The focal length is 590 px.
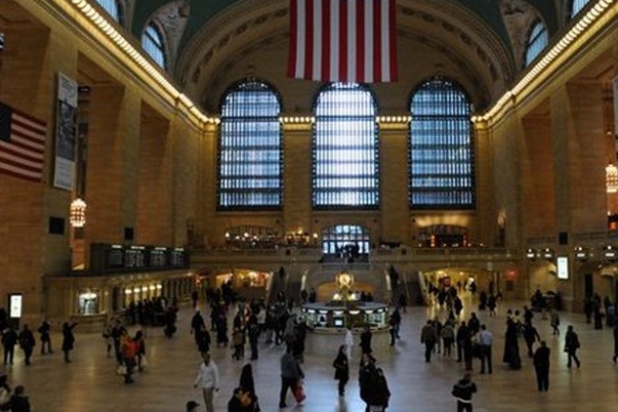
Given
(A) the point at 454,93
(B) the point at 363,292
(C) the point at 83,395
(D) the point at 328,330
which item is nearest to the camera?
(C) the point at 83,395

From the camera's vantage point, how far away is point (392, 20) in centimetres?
1468

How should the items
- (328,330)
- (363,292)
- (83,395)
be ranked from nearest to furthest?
(83,395) < (328,330) < (363,292)

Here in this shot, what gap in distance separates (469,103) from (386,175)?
8811 mm

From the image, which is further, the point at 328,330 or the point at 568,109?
the point at 568,109

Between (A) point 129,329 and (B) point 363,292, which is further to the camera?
(B) point 363,292

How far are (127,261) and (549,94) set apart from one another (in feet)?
73.5

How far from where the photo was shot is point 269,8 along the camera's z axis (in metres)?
38.5

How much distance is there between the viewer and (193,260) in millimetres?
38045

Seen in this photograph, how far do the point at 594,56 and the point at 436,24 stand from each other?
17.1 meters

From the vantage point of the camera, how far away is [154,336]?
20.4 metres

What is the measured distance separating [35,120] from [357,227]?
1164 inches

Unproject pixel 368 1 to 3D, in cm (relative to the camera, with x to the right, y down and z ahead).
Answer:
(151, -514, 1478)

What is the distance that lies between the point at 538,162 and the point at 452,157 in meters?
11.0

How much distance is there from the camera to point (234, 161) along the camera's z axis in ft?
153

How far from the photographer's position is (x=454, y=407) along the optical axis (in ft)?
33.2

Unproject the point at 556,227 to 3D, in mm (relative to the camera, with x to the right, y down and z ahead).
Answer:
(13431, 1192, 31431)

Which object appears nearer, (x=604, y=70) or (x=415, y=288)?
(x=604, y=70)

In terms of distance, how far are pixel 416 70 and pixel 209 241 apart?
2070 cm

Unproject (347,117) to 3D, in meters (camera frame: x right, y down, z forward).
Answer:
(3.05, -6.98, 46.54)

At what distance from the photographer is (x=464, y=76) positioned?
45.3 metres

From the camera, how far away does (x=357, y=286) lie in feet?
116

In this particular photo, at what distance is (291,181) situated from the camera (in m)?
45.4
